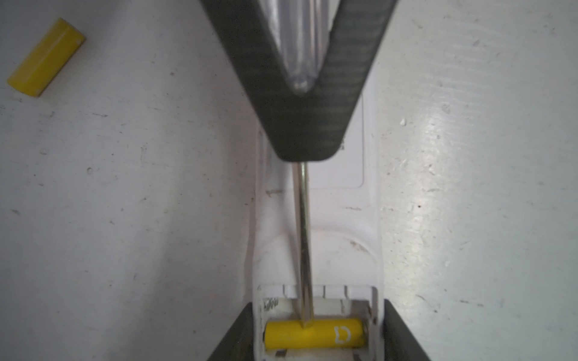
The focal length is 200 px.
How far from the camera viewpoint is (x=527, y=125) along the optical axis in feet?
0.325

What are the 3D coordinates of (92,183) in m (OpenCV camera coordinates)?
(-0.120, -0.007, 0.110)

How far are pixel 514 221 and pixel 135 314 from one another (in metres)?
0.193

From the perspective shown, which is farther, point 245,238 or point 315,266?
point 245,238

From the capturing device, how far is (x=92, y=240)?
108 millimetres

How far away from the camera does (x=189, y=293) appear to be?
0.339ft

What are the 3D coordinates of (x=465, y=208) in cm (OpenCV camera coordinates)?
(7.4, 0.4, 9.8)

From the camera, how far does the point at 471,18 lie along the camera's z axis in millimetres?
104

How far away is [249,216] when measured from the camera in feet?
0.341

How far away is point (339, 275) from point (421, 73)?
4.01 inches

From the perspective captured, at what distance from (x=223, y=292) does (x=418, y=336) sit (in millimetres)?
96

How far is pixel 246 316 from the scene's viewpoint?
8.2 cm

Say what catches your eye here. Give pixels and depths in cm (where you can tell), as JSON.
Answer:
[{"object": "remote", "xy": [338, 219], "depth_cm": 8.4}, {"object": "screwdriver", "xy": [302, 234]}]

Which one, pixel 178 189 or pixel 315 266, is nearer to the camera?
pixel 315 266

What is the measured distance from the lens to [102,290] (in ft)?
0.349

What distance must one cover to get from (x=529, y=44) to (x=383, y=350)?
0.505 feet

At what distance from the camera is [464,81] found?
10.2 cm
